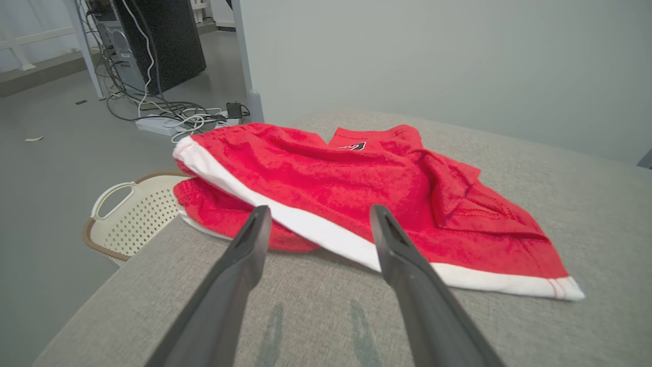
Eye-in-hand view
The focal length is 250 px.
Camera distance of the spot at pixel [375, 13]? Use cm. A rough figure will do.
The spot at pixel [375, 13] sits about 52 cm away.
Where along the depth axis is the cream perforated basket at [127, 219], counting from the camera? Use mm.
Somewhere near 540 mm.
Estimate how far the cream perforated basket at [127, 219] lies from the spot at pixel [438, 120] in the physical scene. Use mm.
About 754 mm apart.
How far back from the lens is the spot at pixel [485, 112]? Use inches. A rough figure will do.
22 in.
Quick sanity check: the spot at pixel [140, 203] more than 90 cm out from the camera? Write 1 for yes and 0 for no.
0
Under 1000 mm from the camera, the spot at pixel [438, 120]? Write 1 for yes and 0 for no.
1
